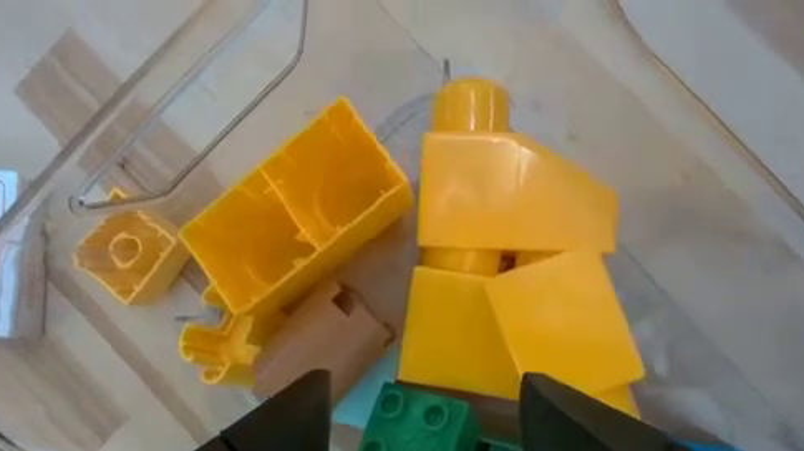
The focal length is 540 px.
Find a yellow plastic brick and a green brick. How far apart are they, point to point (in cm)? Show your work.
Yellow plastic brick: pixel (282, 229), depth: about 18.0 cm
Green brick: pixel (421, 430), depth: about 17.8 cm
Gap across the image: about 8.1 cm
Depth gap = 18.0 - 17.8 = 0.2 cm
Total distance = sqrt(gap across the image^2 + depth gap^2) = sqrt(8.1^2 + 0.2^2) = 8.1 cm
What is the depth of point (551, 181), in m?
0.172
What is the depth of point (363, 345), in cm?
18.8
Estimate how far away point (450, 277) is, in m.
0.174
